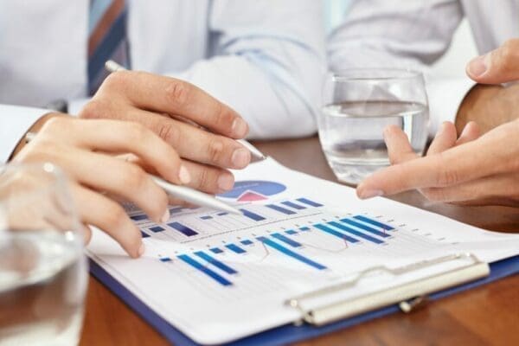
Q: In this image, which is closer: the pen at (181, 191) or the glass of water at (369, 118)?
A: Looking at the pen at (181, 191) and the glass of water at (369, 118), the camera sits closer to the pen.
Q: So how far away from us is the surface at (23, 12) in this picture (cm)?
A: The camera sees the surface at (23, 12) at a depth of 110.0 cm.
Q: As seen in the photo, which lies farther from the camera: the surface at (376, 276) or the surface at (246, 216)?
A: Out of the surface at (376, 276) and the surface at (246, 216), the one further from the camera is the surface at (246, 216).
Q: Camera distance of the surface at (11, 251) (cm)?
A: The camera sees the surface at (11, 251) at a depth of 50.5 cm.
